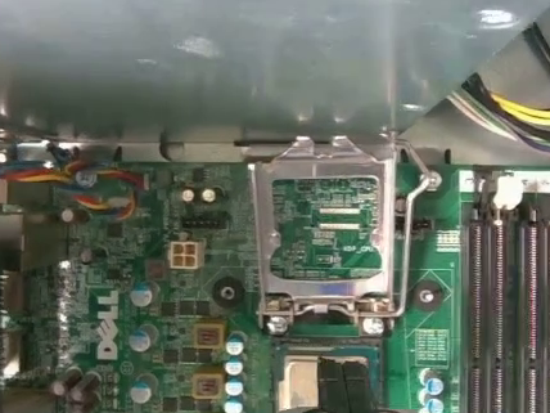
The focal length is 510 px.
The surface at 449,232 sits 18.8 cm from the camera.
Relative to the camera, the surface at 425,261 sits at a depth of 18.9 cm.
The distance from the camera to the surface at 314,336 comes out to 19.1 cm.
The camera is separated from the surface at 490,317 by 18.2 cm.
